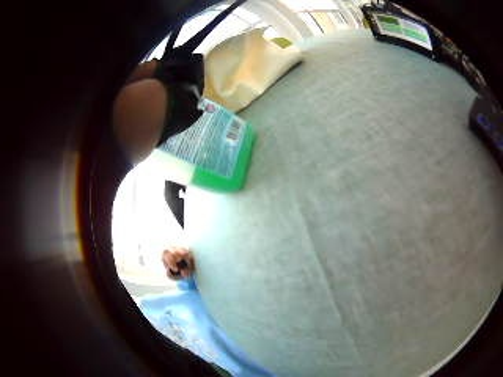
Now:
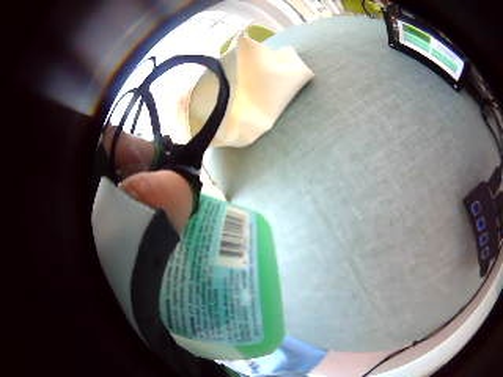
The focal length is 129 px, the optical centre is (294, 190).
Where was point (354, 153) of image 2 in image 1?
[323, 94]
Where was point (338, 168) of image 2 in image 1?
[307, 106]
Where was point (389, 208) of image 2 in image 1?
[360, 129]
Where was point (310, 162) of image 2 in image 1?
[285, 108]
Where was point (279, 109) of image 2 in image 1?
[272, 78]
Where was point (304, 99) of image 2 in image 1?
[293, 73]
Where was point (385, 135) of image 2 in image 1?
[354, 81]
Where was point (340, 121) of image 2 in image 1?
[316, 80]
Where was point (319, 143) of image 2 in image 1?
[296, 95]
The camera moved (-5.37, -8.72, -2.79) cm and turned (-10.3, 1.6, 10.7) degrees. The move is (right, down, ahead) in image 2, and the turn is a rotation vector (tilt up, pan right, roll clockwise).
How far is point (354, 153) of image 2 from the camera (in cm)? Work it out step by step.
In image 1: (323, 94)
Lens distortion: too large to triangulate
Depth by eye ≈ 11.9 cm
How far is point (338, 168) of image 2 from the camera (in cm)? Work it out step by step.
In image 1: (307, 106)
Lens distortion: too large to triangulate
Depth by eye ≈ 12.8 cm
